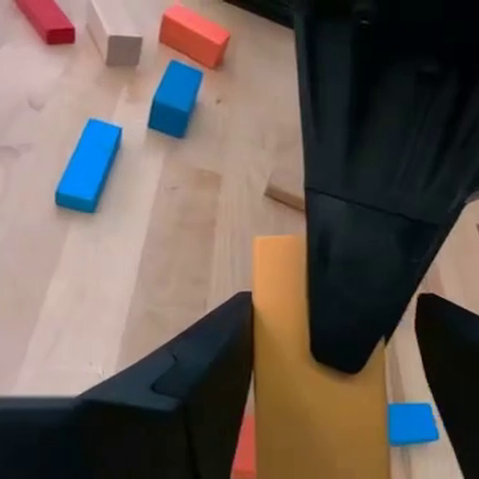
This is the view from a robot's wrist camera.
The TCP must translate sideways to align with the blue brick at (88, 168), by 15.5 cm left.
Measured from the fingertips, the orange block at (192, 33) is 39.1 cm away.
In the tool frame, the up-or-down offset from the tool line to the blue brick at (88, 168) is 0.4 cm up.
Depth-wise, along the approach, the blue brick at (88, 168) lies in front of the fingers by 19.8 cm.
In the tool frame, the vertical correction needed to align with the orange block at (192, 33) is 10.5 cm up.
